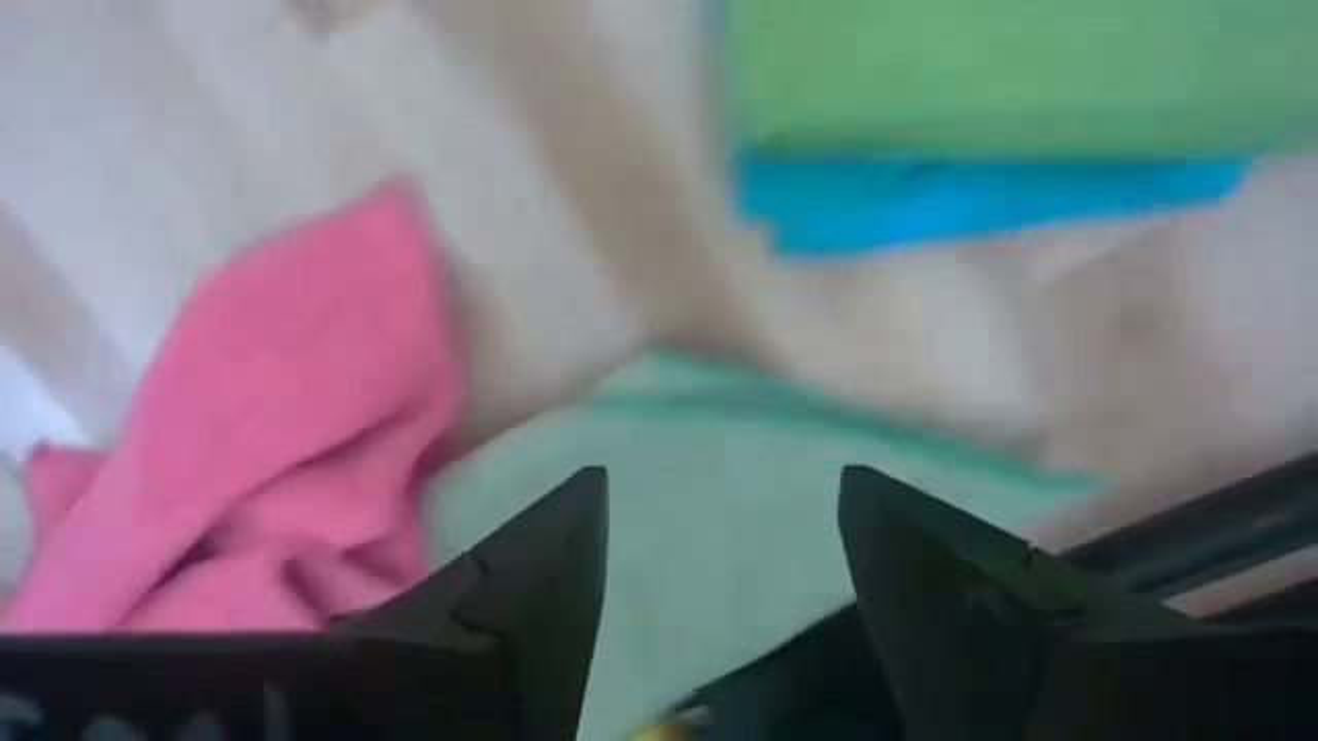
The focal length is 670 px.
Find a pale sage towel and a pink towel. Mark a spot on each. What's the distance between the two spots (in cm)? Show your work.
Pale sage towel: at (680, 515), depth: about 23.4 cm
Pink towel: at (270, 433), depth: about 21.7 cm
Offset across the image: about 13.7 cm
Depth offset = 23.4 - 21.7 = 1.7 cm
Distance = sqrt(offset across the image^2 + depth offset^2) = sqrt(13.7^2 + 1.7^2) = 13.8 cm
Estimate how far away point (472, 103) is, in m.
0.22
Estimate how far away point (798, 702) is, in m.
0.24
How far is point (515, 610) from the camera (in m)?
0.06
